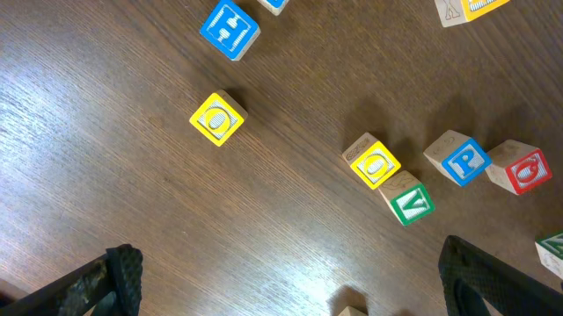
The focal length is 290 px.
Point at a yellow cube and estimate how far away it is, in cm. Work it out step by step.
Position in the image: (220, 115)
Edge pixels: (203, 103), (233, 131)
Size in the image = √((233 − 203)² + (131 − 103)²) = 41 px
Real size ≈ 3.0 cm
Depth = focal length × real size / size in the image = 290 × 3.0 / 41 = 21.2 cm
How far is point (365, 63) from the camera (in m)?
0.230
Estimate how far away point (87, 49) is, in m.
0.225
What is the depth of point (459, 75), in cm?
23.3
